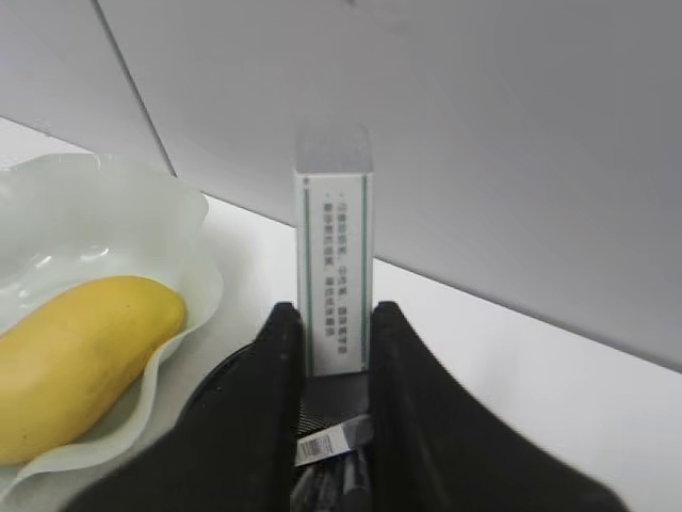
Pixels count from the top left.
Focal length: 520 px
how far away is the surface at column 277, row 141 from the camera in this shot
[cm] About 29.1 cm.
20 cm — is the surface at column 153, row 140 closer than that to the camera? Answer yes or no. No
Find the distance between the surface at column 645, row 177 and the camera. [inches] It's about 7.7 in away.
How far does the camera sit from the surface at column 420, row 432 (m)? About 0.071 m from the camera.
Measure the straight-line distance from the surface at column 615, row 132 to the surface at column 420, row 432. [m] Straight line: 0.159 m.
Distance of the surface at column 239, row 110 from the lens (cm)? Looks like 28.8 cm.
